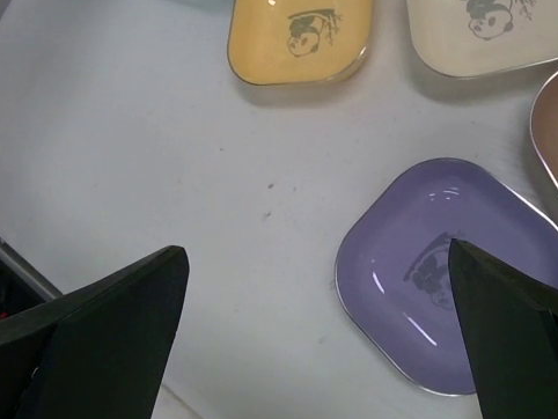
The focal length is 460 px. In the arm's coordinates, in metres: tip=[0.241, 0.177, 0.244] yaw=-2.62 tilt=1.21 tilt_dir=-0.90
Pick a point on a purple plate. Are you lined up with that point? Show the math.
Purple plate: at (394, 289)
Going straight down, the gripper lands at: (430, 302)
Offset right in the image ≈ -0.028 m
Offset up in the image ≈ 0.010 m
Image right, in the arm's axes = (cos(yaw), sin(yaw)) = (cos(-2.62), sin(-2.62)) = (-0.867, -0.498)
Image up, in the arm's axes = (-sin(yaw), cos(yaw)) = (0.498, -0.867)
Move = offset right × image right + offset up × image up = -0.028 × (-0.867, -0.498) + 0.010 × (0.498, -0.867) = (0.029, 0.005) m
Target = tip + move = (0.241, 0.177) + (0.029, 0.005) = (0.270, 0.182) m
Length of the move = √(0.029² + 0.005²) = 0.029 m
Lined up (within 0.02 m)? 0.029 ≥ 0.02, so no
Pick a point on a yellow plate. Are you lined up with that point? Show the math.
Yellow plate: at (301, 24)
Going straight down, the gripper lands at: (430, 302)
Offset right in the image ≈ -0.104 m
Offset up in the image ≈ 0.266 m
Image right, in the arm's axes = (cos(yaw), sin(yaw)) = (cos(-2.62), sin(-2.62)) = (-0.867, -0.498)
Image up, in the arm's axes = (-sin(yaw), cos(yaw)) = (0.498, -0.867)
Move = offset right × image right + offset up × image up = -0.104 × (-0.867, -0.498) + 0.266 × (0.498, -0.867) = (0.223, -0.179) m
Target = tip + move = (0.241, 0.177) + (0.223, -0.179) = (0.464, -0.002) m
Length of the move = √(0.223² + (-0.179)²) = 0.286 m
Lined up (within 0.02 m)? 0.286 ≥ 0.02, so no
